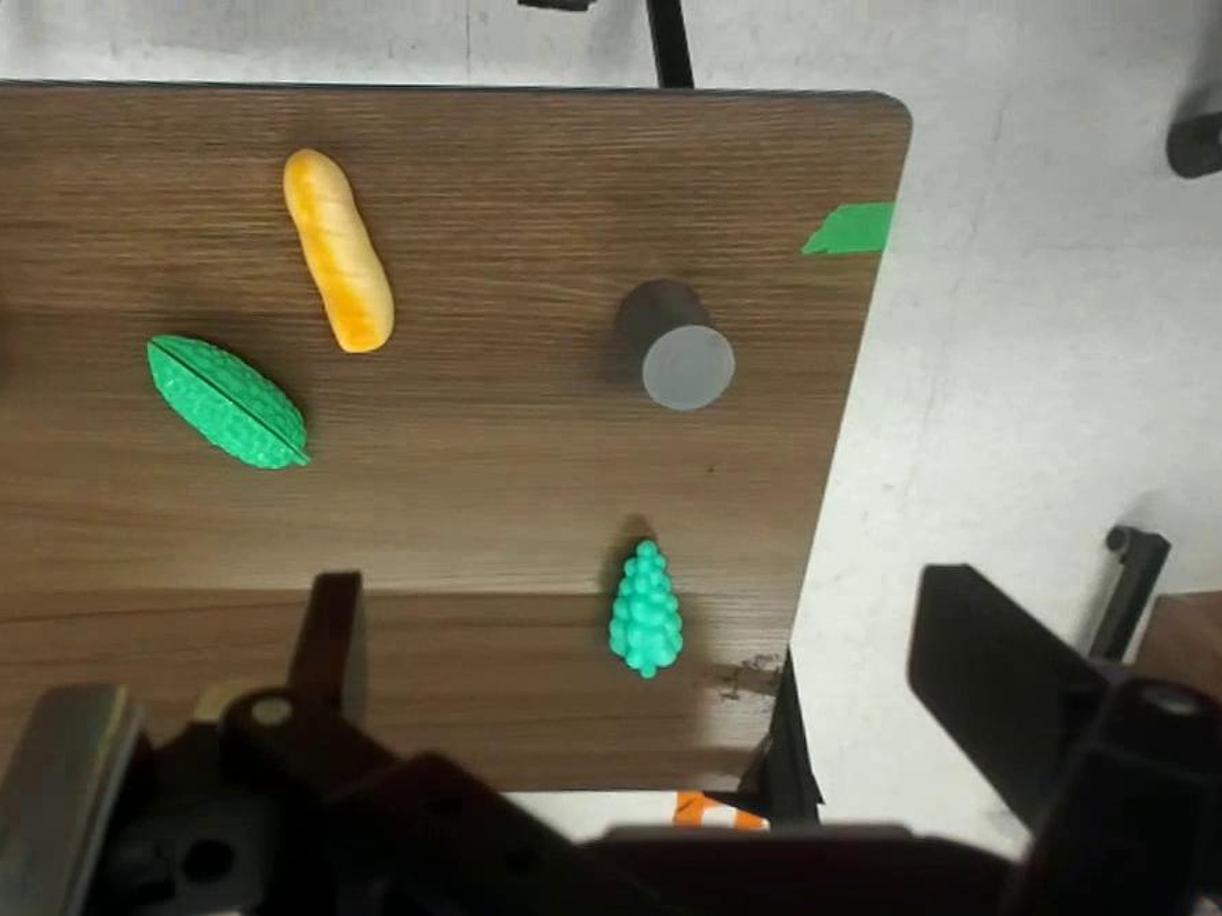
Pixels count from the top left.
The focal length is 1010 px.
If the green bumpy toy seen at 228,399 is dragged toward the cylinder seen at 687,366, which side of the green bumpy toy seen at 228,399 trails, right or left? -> Left.
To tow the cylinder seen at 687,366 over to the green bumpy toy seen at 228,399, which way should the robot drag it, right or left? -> Left.
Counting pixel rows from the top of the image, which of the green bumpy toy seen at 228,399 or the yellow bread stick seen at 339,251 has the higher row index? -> The green bumpy toy.
